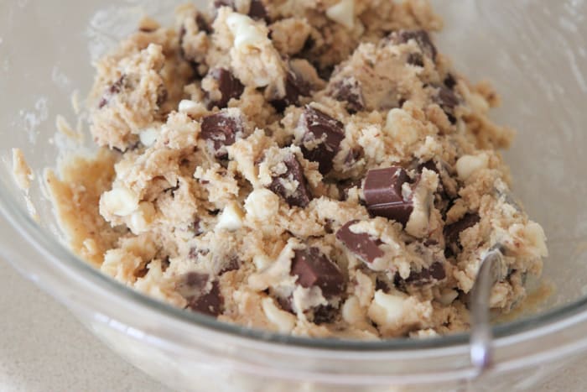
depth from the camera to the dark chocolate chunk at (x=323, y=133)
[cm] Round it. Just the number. 35
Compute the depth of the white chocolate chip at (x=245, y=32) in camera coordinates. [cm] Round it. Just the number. 37
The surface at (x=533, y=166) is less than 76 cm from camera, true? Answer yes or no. yes
